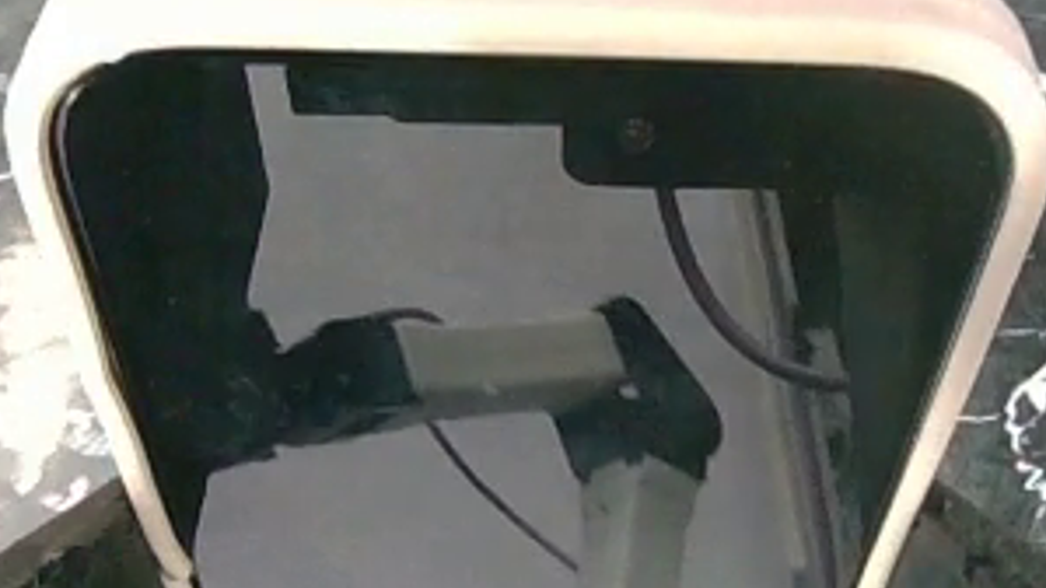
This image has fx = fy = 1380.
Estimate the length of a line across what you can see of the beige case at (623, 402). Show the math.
Physical span ≈ 7.2 cm
Opposite edges: (90, 392), (957, 409)
Span in the image = √((957 − 90)² + (409 − 392)²) = 867 px
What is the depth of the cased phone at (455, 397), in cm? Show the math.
Physical span ≈ 7.2 cm
Opposite edges: (91, 392), (959, 405)
Span in the image = √((959 − 91)² + (405 − 392)²) = 868 px
Depth = focal length × physical span / span in the image = 1380 × 7.2 / 868 = 11.4 cm
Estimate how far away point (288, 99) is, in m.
0.094
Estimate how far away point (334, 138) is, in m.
0.097
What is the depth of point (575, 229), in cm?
10.4
